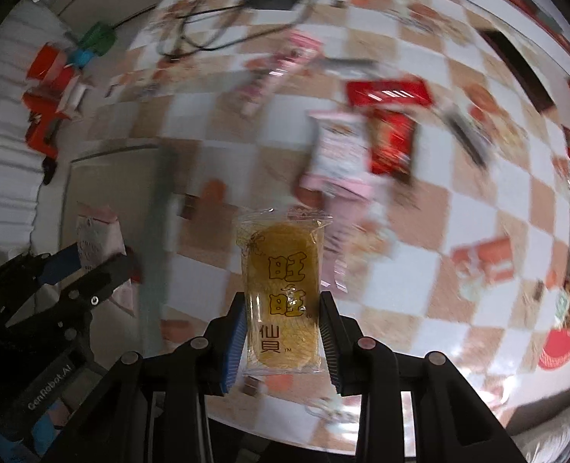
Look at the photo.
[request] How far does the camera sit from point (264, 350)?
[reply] It's roughly 10.3 cm from the lens.
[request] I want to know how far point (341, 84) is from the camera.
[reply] 19.2 cm from the camera.
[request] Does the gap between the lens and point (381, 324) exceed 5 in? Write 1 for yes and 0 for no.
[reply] 1
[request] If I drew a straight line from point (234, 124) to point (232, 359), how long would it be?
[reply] I'd say 20.6 cm.
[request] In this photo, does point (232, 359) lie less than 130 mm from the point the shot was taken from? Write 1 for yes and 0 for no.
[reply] 1
